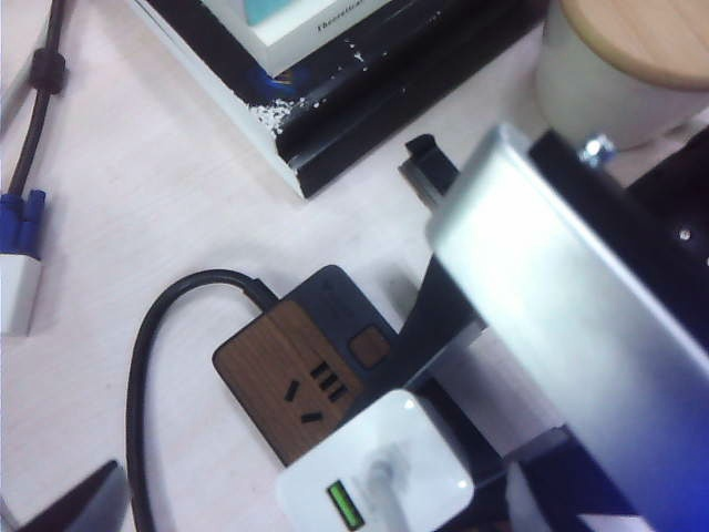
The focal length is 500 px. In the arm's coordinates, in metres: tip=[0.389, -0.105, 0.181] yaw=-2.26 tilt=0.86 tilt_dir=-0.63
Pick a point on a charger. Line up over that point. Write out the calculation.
Charger: at (378, 471)
Where the gripper would land: (340, 464)
Gap right in the picture ~ 0.010 m
Gap up in the picture ~ -0.002 m
Picture right, in the arm's axes = (cos(yaw), sin(yaw)) = (cos(-2.26), sin(-2.26)) = (-0.636, -0.772)
Picture up, in the arm's axes = (-sin(yaw), cos(yaw)) = (0.772, -0.636)
Move = gap right * picture right + gap up * picture up = 0.010 * (-0.636, -0.772) + (-0.002) * (0.772, -0.636) = (-0.008, -0.006) m
New position = tip + move = (0.389, -0.105) + (-0.008, -0.006) = (0.381, -0.111) m
Distance to move = sqrt((-0.008)**2 + (-0.006)**2) = 0.010 m
Lined up before moving (within 0.02 m)? 0.010 < 0.02, so yes
